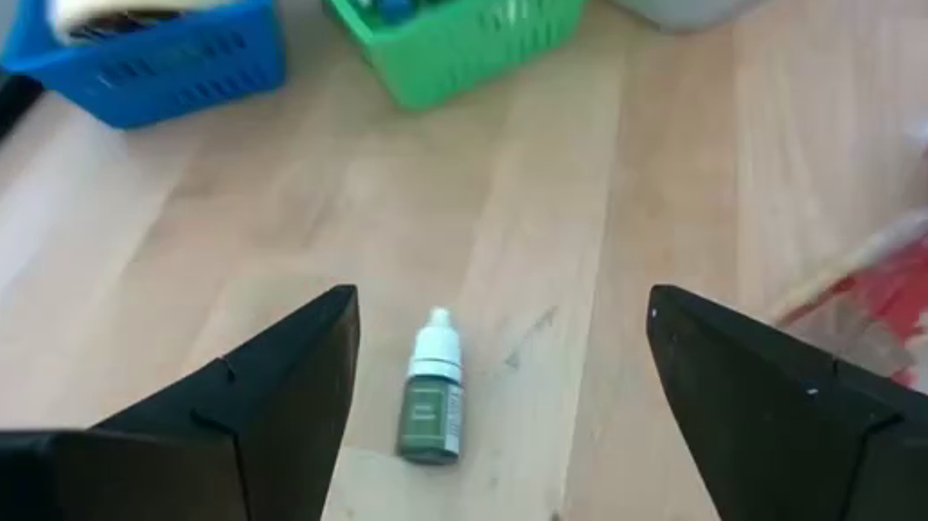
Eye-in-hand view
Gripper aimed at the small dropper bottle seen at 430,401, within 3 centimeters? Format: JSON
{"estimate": false}
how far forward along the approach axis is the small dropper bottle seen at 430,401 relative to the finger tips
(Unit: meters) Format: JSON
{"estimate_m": 0.048}
